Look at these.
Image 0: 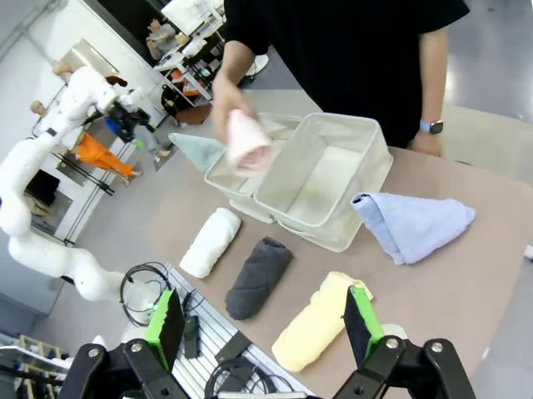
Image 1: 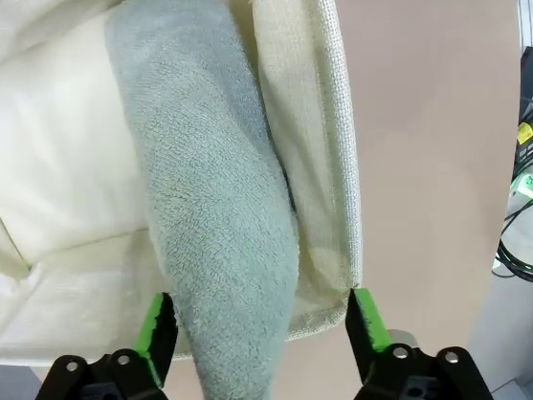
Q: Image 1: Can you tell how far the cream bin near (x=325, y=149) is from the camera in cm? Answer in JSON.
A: {"value_cm": 14.6}
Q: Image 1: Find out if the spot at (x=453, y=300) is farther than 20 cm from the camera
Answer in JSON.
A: {"value": true}
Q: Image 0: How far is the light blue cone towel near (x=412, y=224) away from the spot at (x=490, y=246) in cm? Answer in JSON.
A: {"value_cm": 18.3}
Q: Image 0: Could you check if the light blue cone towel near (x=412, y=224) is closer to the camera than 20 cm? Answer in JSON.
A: {"value": false}
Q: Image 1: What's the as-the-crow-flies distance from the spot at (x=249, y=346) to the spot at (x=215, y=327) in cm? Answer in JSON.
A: {"value_cm": 1.4}
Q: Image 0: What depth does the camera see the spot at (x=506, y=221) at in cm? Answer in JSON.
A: {"value_cm": 45.4}
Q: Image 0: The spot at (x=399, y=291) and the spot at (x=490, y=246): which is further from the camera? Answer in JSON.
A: {"value": "spot at (x=399, y=291)"}
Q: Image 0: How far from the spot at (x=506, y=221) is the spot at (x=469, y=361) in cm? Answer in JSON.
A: {"value_cm": 27.5}
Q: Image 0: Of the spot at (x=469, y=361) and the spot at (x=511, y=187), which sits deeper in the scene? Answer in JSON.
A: {"value": "spot at (x=511, y=187)"}
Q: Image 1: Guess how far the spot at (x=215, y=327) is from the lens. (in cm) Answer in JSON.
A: {"value_cm": 11.7}
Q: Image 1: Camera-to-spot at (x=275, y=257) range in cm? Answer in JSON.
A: {"value_cm": 13.2}
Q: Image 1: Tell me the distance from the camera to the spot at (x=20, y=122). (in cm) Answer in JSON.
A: {"value_cm": 20.7}
